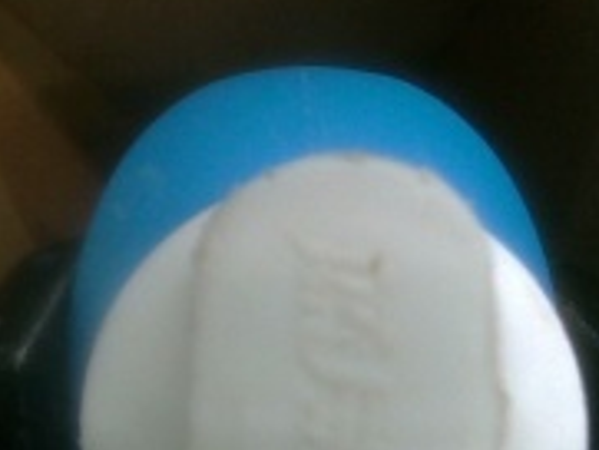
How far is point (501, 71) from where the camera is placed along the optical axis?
14.8cm

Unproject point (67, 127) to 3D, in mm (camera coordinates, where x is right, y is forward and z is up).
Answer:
(-46, 138, 19)

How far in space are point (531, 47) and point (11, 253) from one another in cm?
9.5

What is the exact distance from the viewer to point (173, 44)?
0.466ft

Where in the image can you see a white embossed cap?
[329, 418]

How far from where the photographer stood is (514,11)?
13.8cm

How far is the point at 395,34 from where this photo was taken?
0.532ft

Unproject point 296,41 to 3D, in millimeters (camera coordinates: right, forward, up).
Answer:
(-1, 155, 38)

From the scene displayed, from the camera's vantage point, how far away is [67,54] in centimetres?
13.5

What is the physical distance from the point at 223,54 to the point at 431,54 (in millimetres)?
55

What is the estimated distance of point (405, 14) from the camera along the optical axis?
5.98 inches

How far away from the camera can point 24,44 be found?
0.396 feet

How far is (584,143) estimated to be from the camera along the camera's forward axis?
0.381 feet
